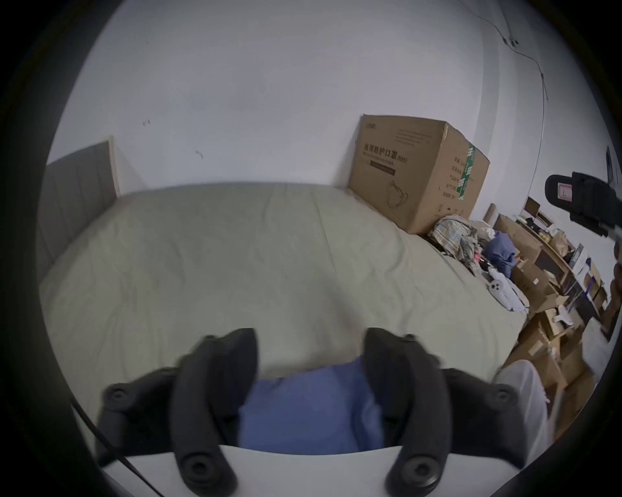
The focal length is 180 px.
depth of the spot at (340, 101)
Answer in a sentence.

The spot at (340, 101) appears at a camera distance of 83.9 cm.

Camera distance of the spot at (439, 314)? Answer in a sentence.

In camera coordinates, the spot at (439, 314) has a depth of 36.1 cm.

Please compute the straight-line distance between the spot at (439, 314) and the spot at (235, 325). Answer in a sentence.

From the spot at (439, 314) to the spot at (235, 325) it is 45.3 cm.

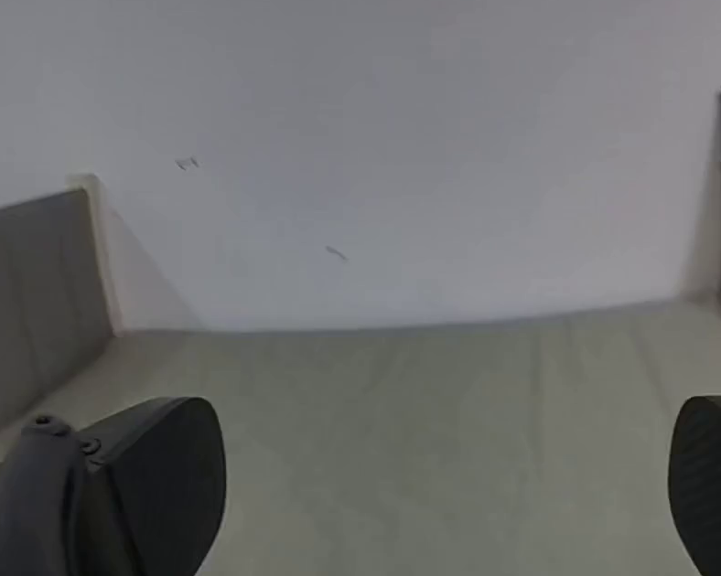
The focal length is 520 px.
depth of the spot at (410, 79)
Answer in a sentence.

The spot at (410, 79) appears at a camera distance of 102.6 cm.

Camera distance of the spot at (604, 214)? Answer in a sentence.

In camera coordinates, the spot at (604, 214) has a depth of 107.1 cm.

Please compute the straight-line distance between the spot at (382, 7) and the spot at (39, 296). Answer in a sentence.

From the spot at (382, 7) to the spot at (39, 296) it is 94.2 cm.

